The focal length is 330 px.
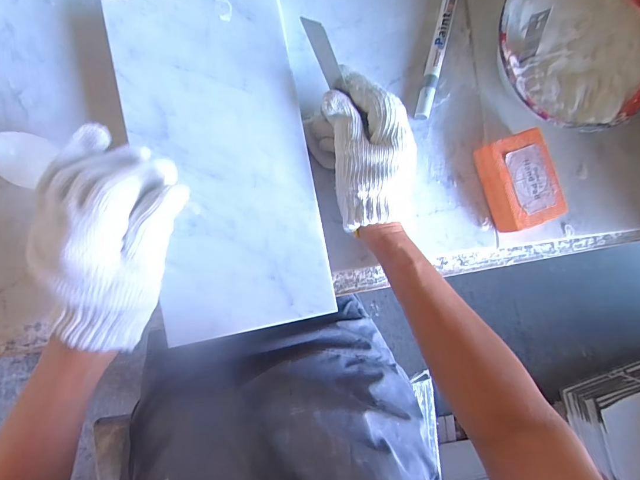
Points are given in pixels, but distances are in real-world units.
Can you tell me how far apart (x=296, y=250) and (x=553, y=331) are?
145.9 cm

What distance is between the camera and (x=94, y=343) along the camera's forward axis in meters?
0.208

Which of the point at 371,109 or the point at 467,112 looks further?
the point at 467,112

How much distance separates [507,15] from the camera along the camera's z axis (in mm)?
334

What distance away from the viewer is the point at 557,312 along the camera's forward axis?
137.1 cm

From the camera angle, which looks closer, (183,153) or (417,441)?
(183,153)

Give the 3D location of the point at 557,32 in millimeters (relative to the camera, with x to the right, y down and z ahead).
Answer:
(226, -199, 343)

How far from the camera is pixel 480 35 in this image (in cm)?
38.3

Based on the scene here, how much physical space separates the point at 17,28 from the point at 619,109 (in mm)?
589

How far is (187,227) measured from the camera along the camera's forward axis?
278mm

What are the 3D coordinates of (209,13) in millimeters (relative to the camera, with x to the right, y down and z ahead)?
(-99, -201, 291)

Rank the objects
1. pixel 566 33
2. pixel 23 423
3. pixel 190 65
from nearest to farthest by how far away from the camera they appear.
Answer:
1. pixel 23 423
2. pixel 190 65
3. pixel 566 33

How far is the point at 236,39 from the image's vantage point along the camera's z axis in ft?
0.961

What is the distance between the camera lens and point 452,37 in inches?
14.65

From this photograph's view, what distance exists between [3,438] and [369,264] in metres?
0.326

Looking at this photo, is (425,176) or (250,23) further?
(425,176)

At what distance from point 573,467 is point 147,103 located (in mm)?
419

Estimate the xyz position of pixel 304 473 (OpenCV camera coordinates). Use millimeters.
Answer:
(-14, 199, 277)

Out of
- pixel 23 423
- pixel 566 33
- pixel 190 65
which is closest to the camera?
pixel 23 423

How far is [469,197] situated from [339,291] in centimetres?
17.3

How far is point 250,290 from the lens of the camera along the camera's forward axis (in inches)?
11.41

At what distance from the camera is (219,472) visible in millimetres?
286

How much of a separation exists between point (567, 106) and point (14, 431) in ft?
1.770
